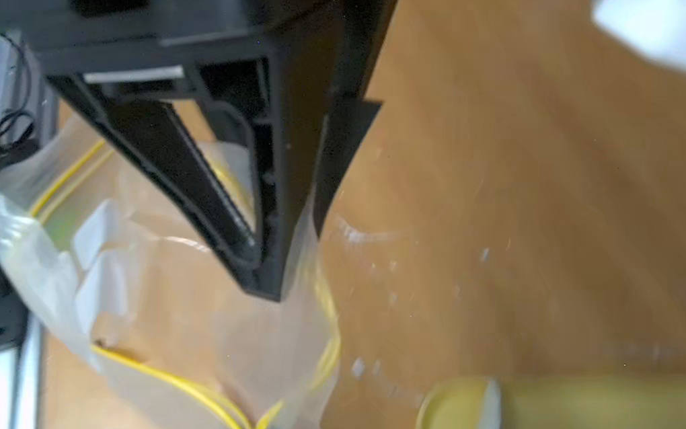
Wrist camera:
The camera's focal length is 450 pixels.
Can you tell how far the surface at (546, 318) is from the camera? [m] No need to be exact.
About 0.35 m
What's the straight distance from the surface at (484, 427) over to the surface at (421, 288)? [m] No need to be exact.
About 0.09 m
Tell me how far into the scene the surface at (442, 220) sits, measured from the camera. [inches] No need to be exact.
About 15 in
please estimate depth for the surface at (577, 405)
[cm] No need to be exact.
About 32 cm
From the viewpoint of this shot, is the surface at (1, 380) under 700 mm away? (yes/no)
Yes
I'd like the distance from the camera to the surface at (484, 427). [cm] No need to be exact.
About 31 cm
